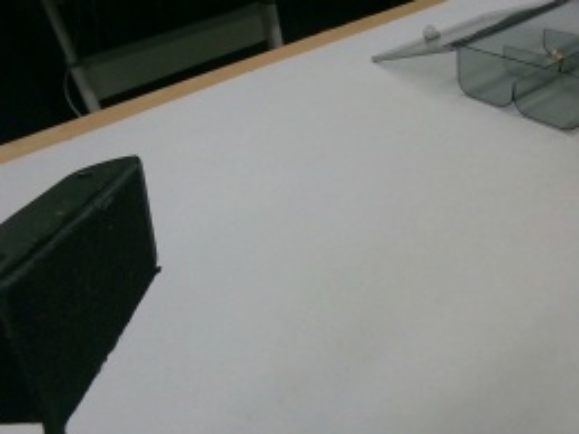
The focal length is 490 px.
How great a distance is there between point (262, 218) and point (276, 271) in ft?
0.180

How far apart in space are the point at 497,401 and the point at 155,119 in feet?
1.346

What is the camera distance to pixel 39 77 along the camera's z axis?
1859mm

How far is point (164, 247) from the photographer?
12.91 inches

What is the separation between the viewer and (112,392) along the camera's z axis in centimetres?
24.3

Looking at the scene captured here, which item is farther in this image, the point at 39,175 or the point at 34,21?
the point at 34,21

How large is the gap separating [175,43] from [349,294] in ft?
5.535

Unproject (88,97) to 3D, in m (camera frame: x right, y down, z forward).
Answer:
(-0.679, -0.409, 1.712)

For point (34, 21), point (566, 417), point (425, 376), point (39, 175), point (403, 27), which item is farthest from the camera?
point (34, 21)

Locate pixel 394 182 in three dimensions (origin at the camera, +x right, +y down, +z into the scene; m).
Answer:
(0.074, -0.024, 0.335)

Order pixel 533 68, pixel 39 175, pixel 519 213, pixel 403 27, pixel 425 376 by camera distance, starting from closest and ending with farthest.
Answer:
1. pixel 425 376
2. pixel 519 213
3. pixel 533 68
4. pixel 39 175
5. pixel 403 27

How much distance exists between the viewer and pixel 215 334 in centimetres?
25.9

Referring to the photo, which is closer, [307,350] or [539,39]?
[307,350]

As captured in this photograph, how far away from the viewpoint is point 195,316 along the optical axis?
27.2 centimetres

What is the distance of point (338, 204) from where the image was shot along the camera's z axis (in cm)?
32.7

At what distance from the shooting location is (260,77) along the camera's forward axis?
54.1cm

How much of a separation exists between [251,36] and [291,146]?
157.3 centimetres

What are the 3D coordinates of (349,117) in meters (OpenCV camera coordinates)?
(0.054, -0.088, 0.426)

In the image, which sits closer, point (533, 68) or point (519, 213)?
point (519, 213)

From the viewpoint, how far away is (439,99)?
425 millimetres

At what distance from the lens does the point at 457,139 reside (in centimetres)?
36.4

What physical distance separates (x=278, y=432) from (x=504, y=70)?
0.315 meters

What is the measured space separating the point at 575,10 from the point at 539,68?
180 millimetres
